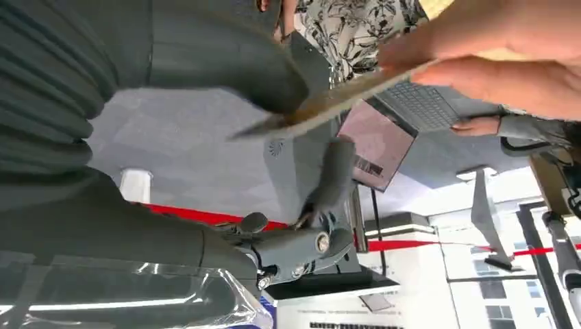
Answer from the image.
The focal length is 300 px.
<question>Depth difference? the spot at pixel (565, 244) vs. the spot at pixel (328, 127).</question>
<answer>about 0.265 metres</answer>
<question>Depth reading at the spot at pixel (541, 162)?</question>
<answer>about 1.712 metres</answer>
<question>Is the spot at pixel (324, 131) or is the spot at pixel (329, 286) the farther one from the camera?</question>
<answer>the spot at pixel (324, 131)</answer>
